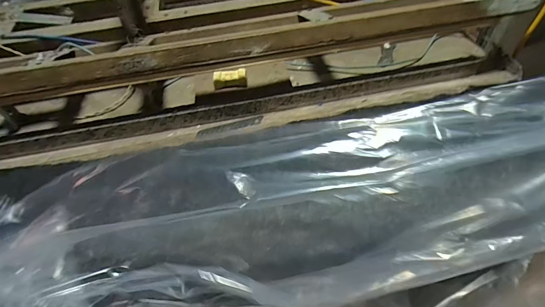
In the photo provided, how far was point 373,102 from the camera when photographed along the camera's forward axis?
47.6 cm

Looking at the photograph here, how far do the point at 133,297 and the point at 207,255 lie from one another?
8.2 centimetres

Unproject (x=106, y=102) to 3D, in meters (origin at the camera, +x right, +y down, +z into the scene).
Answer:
(-0.264, -0.081, 0.513)

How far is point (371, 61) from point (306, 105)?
15.2 cm

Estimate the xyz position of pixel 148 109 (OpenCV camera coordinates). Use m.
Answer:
(-0.189, -0.067, 0.490)

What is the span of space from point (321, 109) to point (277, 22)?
153 millimetres

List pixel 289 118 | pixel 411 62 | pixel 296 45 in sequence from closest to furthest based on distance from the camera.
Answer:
pixel 296 45
pixel 289 118
pixel 411 62

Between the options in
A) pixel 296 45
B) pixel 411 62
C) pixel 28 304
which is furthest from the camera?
pixel 411 62

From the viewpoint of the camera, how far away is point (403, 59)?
0.534m

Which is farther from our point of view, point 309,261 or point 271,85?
point 271,85

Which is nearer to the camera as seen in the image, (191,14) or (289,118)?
(289,118)

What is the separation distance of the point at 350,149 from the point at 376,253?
13.9 cm

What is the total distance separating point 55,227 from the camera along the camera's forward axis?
34.3 cm

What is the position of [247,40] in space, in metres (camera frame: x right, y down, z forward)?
(-0.031, -0.139, 0.397)

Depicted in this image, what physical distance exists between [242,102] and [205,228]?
18.4cm

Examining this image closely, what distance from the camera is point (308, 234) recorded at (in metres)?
0.352

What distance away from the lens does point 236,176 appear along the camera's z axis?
27.6cm

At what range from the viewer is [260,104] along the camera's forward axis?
463mm

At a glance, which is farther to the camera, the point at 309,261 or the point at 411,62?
the point at 411,62

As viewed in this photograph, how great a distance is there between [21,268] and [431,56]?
61.9 cm

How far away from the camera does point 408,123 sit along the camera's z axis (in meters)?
0.260

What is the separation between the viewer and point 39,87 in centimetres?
39.1

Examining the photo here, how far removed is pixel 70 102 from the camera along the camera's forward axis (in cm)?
51.8
